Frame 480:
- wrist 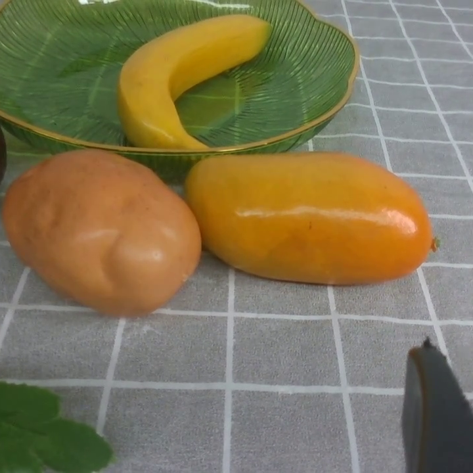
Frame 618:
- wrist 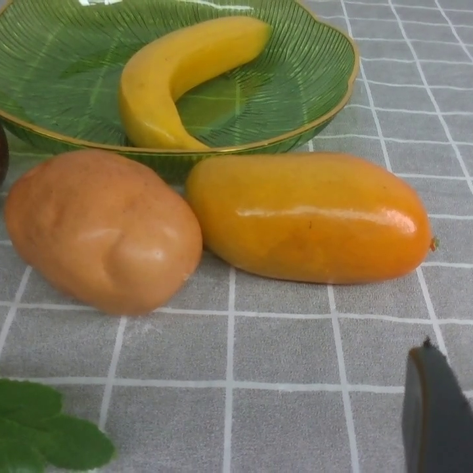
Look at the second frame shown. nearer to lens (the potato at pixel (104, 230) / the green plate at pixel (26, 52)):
the potato
